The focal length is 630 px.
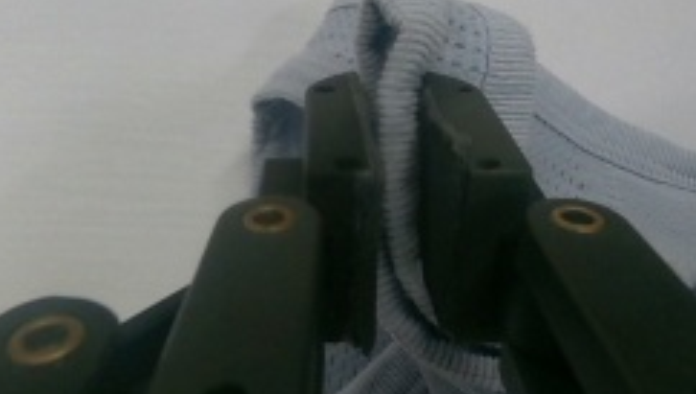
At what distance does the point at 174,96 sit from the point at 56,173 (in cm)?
3.5

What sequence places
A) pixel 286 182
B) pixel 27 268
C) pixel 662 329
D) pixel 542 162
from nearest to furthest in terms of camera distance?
pixel 662 329, pixel 286 182, pixel 27 268, pixel 542 162

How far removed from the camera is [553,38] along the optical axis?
0.624ft

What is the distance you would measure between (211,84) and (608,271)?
0.122 meters

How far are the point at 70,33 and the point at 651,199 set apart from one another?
16.2 cm

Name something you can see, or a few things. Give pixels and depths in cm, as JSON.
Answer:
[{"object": "ribbed collar", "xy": [398, 145], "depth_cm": 10.7}]

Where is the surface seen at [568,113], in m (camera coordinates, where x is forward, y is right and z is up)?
(0.170, 0.060, 0.023)

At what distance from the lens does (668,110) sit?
188 millimetres

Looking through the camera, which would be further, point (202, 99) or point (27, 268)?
point (202, 99)

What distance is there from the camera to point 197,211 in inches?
6.07

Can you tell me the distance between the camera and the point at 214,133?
162 millimetres

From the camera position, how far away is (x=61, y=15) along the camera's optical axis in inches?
6.53

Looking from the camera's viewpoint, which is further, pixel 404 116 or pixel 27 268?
pixel 27 268

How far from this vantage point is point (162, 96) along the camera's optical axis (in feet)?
0.535

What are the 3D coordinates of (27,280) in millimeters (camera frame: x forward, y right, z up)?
(142, -73, -19)

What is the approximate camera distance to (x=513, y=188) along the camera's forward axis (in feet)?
0.277

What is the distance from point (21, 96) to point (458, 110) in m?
0.116

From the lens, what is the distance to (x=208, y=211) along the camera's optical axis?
0.155 meters
